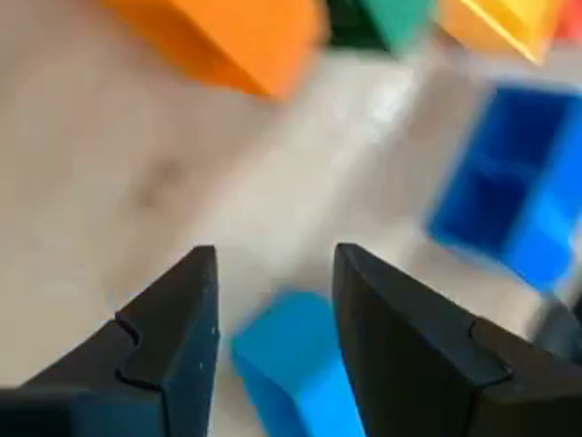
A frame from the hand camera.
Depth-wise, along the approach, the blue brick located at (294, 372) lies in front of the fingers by 0.9 inches.
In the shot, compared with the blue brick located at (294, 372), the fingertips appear higher.
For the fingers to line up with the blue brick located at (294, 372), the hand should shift 0.4 inches right.
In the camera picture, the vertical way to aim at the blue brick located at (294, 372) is down.
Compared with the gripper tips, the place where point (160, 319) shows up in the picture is lower.
